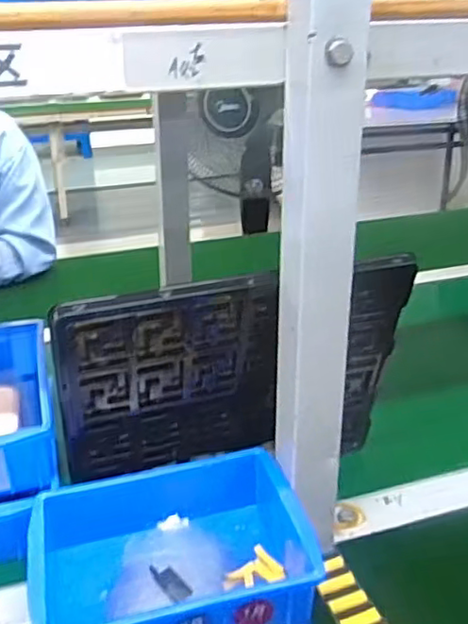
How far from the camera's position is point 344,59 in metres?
0.366

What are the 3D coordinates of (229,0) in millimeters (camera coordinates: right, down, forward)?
(-3, -201, 376)

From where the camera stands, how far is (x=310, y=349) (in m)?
0.449

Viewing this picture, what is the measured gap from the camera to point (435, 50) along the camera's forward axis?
1729mm

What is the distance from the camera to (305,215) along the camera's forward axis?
0.408 metres

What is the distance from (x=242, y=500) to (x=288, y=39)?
1.259 feet

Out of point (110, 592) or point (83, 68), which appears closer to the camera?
point (83, 68)

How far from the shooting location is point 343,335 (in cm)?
45.4

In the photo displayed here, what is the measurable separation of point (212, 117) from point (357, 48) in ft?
2.949

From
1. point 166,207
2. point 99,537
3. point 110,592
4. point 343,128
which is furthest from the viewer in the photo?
point 166,207

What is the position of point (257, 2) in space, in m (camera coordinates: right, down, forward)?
(0.015, -0.200, 0.378)

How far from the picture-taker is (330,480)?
1.669 ft

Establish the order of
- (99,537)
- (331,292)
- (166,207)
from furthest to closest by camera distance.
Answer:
(166,207) → (99,537) → (331,292)

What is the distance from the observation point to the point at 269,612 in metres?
0.444

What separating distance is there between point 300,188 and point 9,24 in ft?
0.672

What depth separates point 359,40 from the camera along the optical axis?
36.4 centimetres

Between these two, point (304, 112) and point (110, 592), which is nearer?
point (304, 112)

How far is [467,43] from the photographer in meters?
1.642

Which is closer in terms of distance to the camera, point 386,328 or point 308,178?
point 308,178

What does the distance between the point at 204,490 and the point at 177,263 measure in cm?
37.5

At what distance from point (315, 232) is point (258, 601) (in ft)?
0.837

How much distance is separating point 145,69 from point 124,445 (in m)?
0.320

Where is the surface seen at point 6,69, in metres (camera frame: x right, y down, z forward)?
(-0.135, -0.144, 0.343)
